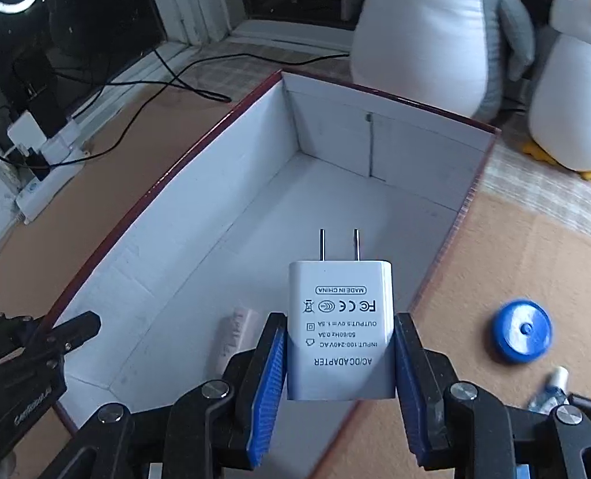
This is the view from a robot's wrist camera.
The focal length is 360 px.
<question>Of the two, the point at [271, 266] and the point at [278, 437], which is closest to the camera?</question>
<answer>the point at [278, 437]</answer>
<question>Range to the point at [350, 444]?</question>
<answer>212 mm</answer>
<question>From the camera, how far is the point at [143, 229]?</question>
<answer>238 mm</answer>
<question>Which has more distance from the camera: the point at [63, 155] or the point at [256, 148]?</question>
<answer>the point at [63, 155]</answer>
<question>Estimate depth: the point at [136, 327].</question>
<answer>270 mm</answer>
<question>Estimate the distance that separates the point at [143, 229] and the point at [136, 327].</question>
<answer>90 mm</answer>
